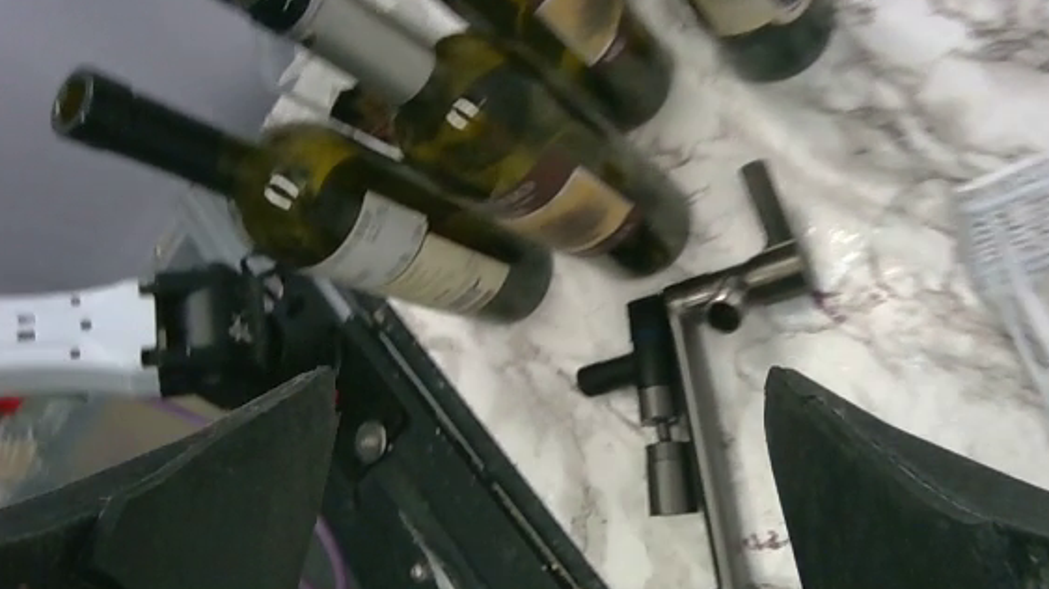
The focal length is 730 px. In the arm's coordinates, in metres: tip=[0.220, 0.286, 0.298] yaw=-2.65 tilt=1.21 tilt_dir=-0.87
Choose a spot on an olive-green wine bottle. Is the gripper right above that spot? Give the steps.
Olive-green wine bottle: pixel (343, 215)
Going straight down, the gripper lands at: (826, 456)
Error right in the image ≈ -0.175 m
Error up in the image ≈ 0.110 m
Image right, in the arm's axes = (cos(yaw), sin(yaw)) = (cos(-2.65), sin(-2.65)) = (-0.882, -0.472)
Image up, in the arm's axes = (-sin(yaw), cos(yaw)) = (0.472, -0.882)
Move = error right * image right + error up * image up = -0.175 * (-0.882, -0.472) + 0.110 * (0.472, -0.882) = (0.206, -0.014) m
Goal = tip + move = (0.220, 0.286) + (0.206, -0.014) = (0.426, 0.272) m
Distance to move = sqrt(0.206^2 + (-0.014)^2) = 0.206 m
Lined up (within 0.02 m)? 0.206 >= 0.02, so no
